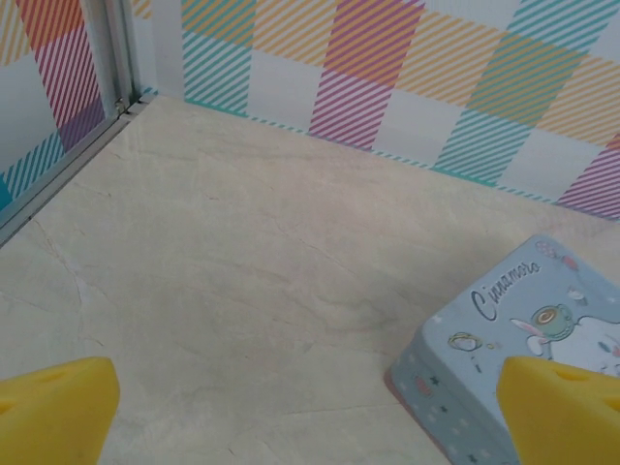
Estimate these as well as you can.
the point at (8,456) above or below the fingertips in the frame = below
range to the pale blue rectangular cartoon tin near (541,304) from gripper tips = 239 mm
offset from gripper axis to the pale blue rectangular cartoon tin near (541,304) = right by 166 mm / down by 88 mm
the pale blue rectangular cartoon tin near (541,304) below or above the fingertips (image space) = above
